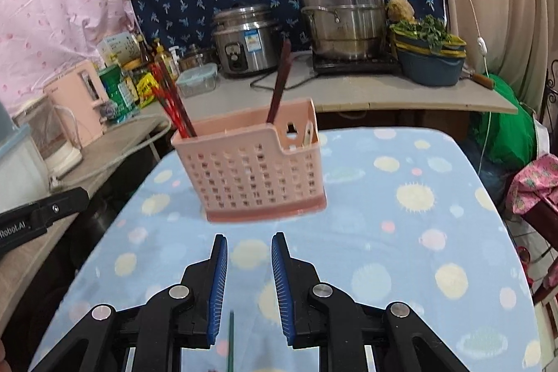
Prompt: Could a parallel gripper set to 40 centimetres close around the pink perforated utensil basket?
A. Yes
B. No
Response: A

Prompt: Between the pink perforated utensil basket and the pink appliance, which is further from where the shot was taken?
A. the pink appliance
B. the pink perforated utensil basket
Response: A

